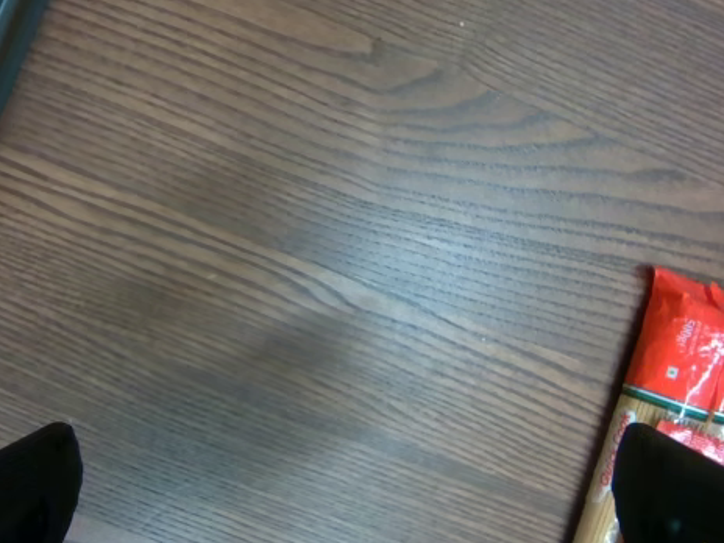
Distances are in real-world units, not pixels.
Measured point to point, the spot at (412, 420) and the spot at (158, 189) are 0.178 meters apart.
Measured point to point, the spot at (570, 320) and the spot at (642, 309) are 0.042 meters apart.
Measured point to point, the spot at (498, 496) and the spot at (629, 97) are 0.230 meters apart.
